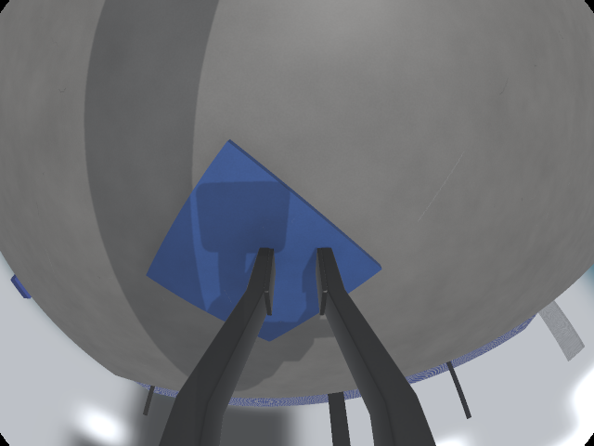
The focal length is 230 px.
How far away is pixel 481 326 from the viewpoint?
20.5 centimetres

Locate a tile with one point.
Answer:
(235,234)

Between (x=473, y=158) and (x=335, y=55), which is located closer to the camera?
(x=335, y=55)

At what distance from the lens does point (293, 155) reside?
97 mm

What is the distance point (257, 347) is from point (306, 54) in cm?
21.6

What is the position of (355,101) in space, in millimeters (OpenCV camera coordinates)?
(25, -51, 84)

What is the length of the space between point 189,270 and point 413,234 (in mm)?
136

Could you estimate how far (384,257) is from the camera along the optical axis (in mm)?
130

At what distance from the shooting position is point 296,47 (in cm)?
7.2

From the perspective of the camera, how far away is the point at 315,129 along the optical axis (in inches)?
3.58

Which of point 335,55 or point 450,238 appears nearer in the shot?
point 335,55

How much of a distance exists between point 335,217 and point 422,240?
6.0 centimetres

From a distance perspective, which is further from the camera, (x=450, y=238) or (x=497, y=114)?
(x=450, y=238)

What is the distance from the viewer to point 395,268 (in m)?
0.135

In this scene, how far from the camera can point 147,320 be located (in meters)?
0.166

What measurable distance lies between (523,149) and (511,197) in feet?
0.119

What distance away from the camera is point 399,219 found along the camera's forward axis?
116 millimetres

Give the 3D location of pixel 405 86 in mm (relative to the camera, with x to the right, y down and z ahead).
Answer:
(48, -60, 80)
